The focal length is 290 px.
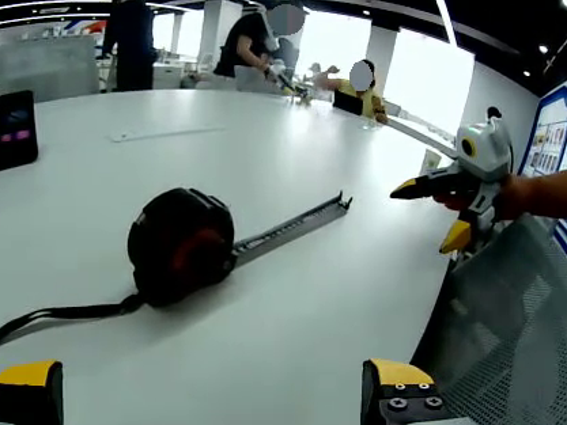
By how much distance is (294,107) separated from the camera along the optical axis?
1404 millimetres

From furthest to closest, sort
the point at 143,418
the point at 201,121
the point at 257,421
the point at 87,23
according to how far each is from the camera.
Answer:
the point at 87,23
the point at 201,121
the point at 257,421
the point at 143,418

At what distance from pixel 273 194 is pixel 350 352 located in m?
0.276

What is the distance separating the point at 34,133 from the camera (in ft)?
1.154

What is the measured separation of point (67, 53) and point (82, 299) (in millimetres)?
1207

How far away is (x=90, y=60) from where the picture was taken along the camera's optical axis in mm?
924

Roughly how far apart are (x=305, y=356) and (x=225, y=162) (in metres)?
0.394

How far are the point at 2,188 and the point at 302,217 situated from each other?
0.452m

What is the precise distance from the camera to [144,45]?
1.814 m

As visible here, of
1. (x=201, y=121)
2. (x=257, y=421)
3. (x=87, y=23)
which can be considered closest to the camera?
(x=257, y=421)

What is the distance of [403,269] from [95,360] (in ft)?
1.197

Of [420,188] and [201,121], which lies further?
[201,121]

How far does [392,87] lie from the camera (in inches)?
179.51

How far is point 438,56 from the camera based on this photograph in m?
3.907

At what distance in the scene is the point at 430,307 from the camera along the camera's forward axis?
310 mm

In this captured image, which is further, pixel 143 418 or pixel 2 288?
pixel 2 288

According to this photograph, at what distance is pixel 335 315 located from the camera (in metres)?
0.267

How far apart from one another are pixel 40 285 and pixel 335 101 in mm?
2181

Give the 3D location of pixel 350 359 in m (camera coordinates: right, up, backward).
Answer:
(0.064, -0.126, -0.227)

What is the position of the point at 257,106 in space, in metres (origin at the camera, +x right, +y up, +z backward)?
(-0.096, 0.453, -1.175)

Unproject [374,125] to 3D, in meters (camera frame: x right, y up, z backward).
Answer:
(0.589, 0.542, -1.702)

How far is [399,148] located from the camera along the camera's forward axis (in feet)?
3.989

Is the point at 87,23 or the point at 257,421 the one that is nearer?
the point at 257,421
